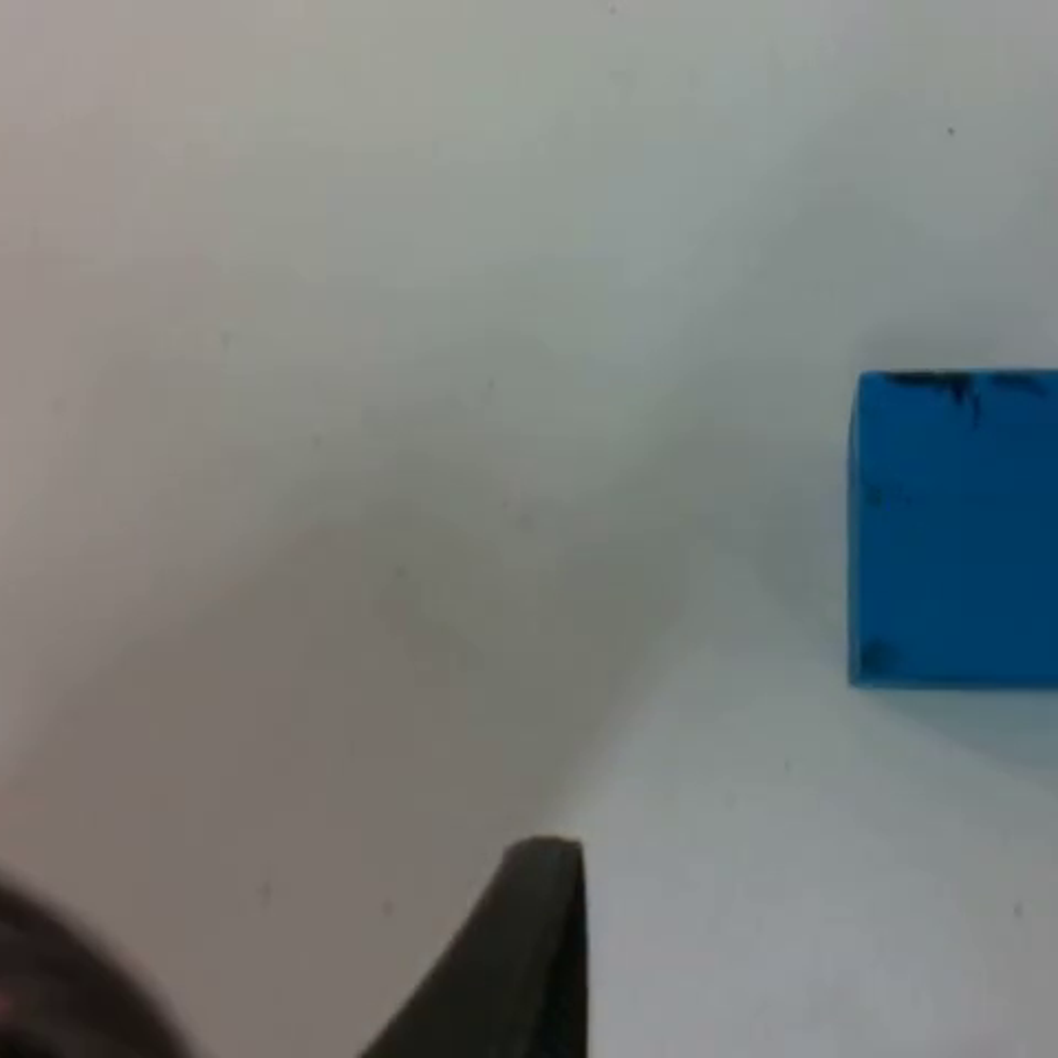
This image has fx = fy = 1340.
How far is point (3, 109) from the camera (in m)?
0.295
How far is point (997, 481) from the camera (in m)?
0.209
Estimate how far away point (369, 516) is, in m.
0.273
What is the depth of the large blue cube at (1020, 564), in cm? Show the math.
Actual size ≈ 5.0 cm
Opposite edges: (1020, 371), (1020, 688)
Apparent size = 688 − 371 = 317 px
Distance from the camera = focal length × actual size ÷ apparent size = 1340 × 5.0 ÷ 317 = 21.1 cm
